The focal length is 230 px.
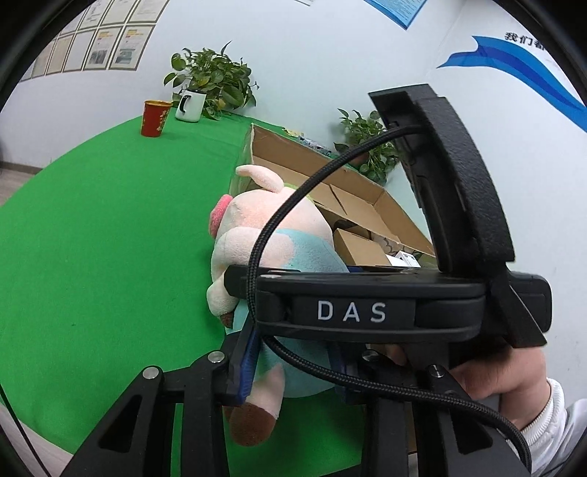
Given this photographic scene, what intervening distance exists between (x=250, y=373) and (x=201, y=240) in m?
0.239

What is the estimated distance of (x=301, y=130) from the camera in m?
1.288

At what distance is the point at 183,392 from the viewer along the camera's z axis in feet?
0.199

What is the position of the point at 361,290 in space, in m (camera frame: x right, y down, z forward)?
(0.019, 0.010, 0.062)

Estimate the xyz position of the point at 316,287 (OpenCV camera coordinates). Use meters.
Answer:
(0.007, 0.010, 0.068)

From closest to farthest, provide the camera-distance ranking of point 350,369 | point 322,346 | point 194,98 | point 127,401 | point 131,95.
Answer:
point 127,401 < point 350,369 < point 322,346 < point 194,98 < point 131,95

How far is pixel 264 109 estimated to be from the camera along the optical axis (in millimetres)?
1165

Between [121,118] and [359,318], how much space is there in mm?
1681

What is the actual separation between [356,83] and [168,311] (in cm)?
154.4

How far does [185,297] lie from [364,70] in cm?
156.7

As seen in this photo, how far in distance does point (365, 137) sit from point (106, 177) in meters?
1.247

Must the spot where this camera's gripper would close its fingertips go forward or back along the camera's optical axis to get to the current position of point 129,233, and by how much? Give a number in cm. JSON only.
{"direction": "forward", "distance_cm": 10.0}

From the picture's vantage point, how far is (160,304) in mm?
192

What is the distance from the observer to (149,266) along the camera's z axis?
215 mm

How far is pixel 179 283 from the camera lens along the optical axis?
220 millimetres

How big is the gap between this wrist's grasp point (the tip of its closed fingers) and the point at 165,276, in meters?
0.164

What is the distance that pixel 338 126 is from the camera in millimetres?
1294

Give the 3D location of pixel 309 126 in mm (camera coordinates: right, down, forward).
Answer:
(100, -818, 1277)

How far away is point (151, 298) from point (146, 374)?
158 mm

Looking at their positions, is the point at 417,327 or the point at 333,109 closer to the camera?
the point at 417,327

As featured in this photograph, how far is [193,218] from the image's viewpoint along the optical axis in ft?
1.013

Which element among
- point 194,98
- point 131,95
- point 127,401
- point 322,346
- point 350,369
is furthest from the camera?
point 131,95

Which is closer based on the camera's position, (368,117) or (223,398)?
(223,398)

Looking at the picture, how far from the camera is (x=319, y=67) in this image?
1011 millimetres

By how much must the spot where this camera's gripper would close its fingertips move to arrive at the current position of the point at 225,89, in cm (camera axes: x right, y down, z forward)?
(-34.9, -88.1, 76.5)

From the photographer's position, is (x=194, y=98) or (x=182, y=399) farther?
(x=194, y=98)

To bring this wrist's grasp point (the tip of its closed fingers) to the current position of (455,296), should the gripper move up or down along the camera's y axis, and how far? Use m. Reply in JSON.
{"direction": "up", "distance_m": 0.023}
